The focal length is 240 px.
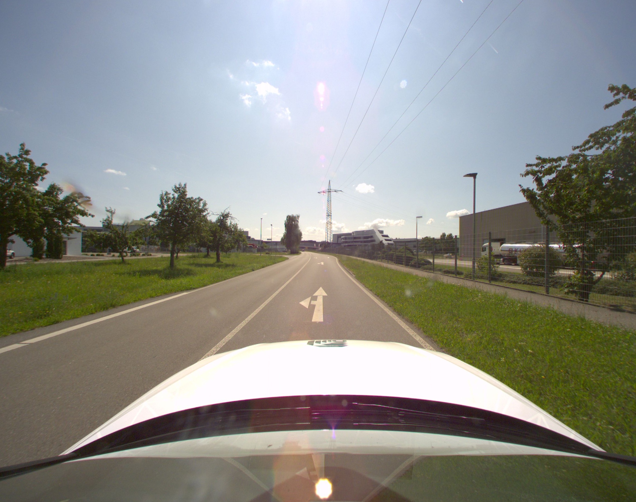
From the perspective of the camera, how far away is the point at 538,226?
7.63 metres

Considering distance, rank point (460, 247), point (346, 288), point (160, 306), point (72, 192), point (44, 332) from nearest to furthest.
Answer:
point (44, 332) < point (160, 306) < point (346, 288) < point (460, 247) < point (72, 192)

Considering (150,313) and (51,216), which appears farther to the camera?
(51,216)

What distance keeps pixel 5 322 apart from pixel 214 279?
730cm

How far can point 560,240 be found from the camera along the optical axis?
6867mm

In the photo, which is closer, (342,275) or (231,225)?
(342,275)

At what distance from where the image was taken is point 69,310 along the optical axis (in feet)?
20.3

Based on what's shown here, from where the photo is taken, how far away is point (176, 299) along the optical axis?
7.92 m

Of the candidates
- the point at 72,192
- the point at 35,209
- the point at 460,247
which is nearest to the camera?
the point at 460,247

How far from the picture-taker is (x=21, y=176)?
13.1m

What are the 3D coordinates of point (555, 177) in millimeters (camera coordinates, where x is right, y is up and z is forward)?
(7414, 2264, 7338)

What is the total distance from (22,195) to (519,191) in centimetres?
2212

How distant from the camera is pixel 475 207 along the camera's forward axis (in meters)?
11.2

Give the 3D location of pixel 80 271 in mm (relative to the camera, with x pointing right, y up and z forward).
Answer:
(-12686, -1105, 13271)

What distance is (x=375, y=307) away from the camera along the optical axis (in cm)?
645

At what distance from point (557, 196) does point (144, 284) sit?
636 inches

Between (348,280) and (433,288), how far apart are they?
4400mm

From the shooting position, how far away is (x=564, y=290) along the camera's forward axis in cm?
697

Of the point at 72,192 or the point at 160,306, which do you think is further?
the point at 72,192

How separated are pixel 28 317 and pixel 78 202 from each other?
39.8 feet

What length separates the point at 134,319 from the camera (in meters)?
5.65

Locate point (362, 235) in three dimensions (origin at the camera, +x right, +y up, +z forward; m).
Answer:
(12.73, 4.22, 67.70)

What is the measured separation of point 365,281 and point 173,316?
7.43 m
